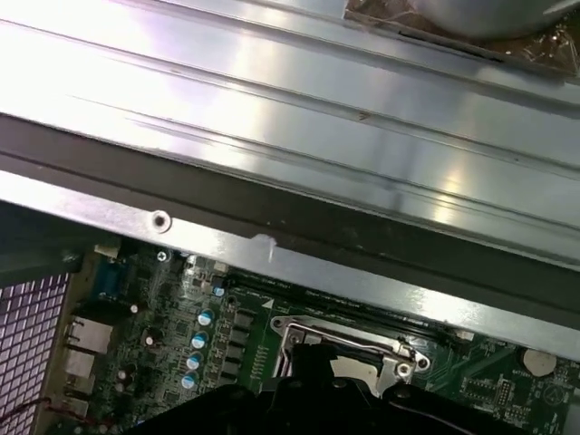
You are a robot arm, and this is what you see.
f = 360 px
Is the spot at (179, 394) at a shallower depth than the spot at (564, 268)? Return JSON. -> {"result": false}
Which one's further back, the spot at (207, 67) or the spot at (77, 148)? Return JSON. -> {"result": "spot at (207, 67)"}
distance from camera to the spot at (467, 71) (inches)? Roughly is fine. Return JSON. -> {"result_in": 10}
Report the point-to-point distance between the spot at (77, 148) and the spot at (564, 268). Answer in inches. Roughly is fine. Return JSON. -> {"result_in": 4}
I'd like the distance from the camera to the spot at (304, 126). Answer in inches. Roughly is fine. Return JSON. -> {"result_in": 10}
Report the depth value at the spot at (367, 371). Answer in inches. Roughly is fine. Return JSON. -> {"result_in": 9}
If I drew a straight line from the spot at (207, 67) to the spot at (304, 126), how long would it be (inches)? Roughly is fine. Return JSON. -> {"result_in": 3}
